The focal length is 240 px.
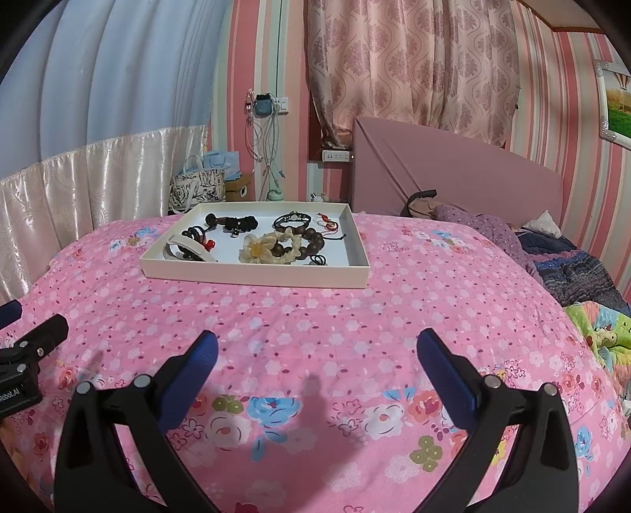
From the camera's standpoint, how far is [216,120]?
3.551ft

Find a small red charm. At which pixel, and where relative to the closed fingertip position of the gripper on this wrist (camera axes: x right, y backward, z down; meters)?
(329, 224), offset (0.026, -0.345, -0.105)

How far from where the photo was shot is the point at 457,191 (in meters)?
1.205

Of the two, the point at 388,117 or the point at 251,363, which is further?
the point at 388,117

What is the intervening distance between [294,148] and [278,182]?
8.06 inches

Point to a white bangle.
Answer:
(189, 247)

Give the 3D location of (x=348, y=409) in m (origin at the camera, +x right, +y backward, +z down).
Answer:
(0.026, -0.169, 0.122)

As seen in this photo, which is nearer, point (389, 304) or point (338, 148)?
point (389, 304)

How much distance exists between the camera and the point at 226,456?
0.124 m

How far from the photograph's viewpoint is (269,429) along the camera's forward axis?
15.0 centimetres

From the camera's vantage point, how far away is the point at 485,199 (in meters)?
1.229

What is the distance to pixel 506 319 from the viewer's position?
0.805ft

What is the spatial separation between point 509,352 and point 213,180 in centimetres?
102.2

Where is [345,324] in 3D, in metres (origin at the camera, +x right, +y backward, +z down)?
(0.032, -0.257, 0.071)

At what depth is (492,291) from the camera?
0.294m

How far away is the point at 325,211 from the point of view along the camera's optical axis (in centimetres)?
50.2

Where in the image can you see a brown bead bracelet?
(312, 239)

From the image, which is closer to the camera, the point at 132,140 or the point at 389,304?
the point at 389,304

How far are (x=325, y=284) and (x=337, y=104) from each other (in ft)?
3.743

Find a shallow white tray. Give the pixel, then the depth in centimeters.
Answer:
[252, 276], 30.2 centimeters

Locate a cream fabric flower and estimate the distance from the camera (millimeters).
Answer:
[258,248], 340 millimeters

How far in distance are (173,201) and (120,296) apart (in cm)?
72.1

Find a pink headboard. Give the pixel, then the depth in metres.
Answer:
(454, 174), 1.174 metres
